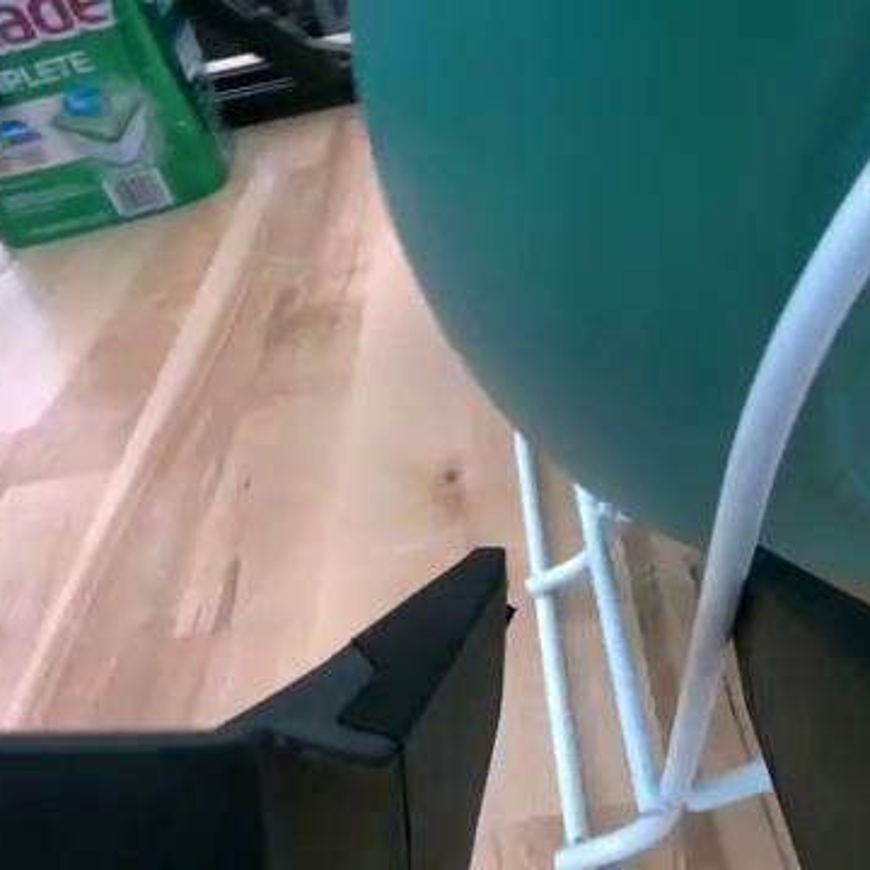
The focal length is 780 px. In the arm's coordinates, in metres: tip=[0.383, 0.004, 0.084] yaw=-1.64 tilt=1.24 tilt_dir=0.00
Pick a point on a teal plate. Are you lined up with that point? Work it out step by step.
Teal plate: at (740, 218)
Where the gripper would land, going straight down: (675, 824)
Gap right in the image ~ 0.020 m
Gap up in the image ~ 0.005 m
Image right, in the arm's axes = (cos(yaw), sin(yaw)) = (cos(-1.64), sin(-1.64)) = (-0.069, -0.998)
Image up, in the arm's axes = (-sin(yaw), cos(yaw)) = (0.998, -0.069)
Move = gap right * image right + gap up * image up = 0.020 * (-0.069, -0.998) + 0.005 * (0.998, -0.069) = (0.004, -0.020) m
Goal = tip + move = (0.383, 0.004) + (0.004, -0.020) = (0.387, -0.016) m
Distance to move = sqrt(0.004**2 + (-0.020)**2) = 0.02040 m
Lined up (within 0.02 m)? 0.02040 >= 0.02, so no
